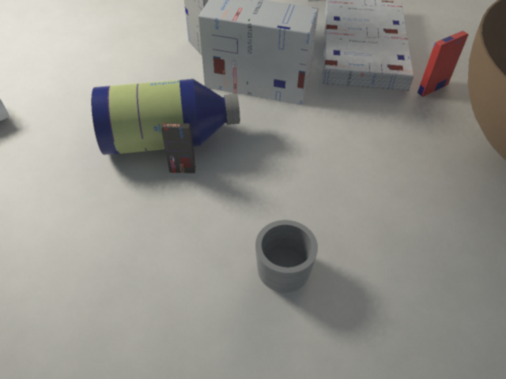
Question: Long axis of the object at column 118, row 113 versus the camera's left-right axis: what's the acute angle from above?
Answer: About 8°

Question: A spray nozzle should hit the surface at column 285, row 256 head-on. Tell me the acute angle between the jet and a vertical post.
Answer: About 0°

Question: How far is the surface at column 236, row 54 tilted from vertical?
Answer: About 0°

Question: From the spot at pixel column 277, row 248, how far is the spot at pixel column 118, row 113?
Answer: About 19.0 cm

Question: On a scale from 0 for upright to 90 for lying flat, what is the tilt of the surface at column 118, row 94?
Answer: About 86°

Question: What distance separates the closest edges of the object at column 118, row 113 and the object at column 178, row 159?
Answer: About 0.7 cm

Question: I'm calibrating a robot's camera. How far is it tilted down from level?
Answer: About 51°

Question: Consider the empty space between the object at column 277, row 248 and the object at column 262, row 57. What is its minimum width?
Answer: About 18.7 cm

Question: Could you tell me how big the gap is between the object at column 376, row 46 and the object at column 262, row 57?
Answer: About 1.6 cm

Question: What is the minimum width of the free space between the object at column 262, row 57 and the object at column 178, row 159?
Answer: About 12.2 cm

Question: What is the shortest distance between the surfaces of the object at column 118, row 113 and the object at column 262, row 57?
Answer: About 4.7 cm

